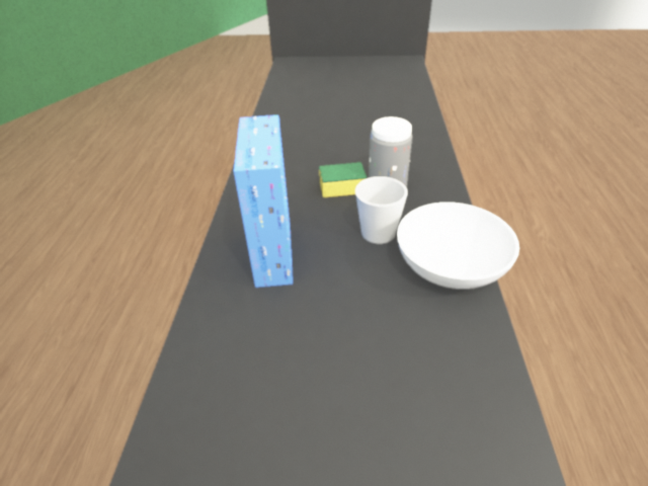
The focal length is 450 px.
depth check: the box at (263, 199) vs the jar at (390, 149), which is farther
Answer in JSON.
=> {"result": "jar"}
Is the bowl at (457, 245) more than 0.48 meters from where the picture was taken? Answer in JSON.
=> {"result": true}
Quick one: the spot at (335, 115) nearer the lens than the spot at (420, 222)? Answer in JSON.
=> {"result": false}
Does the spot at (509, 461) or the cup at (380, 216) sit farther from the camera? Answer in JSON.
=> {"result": "cup at (380, 216)"}
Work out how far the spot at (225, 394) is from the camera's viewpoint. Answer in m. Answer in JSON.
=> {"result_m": 0.576}
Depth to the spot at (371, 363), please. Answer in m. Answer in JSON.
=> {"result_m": 0.604}
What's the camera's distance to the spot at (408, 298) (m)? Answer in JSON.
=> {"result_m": 0.691}
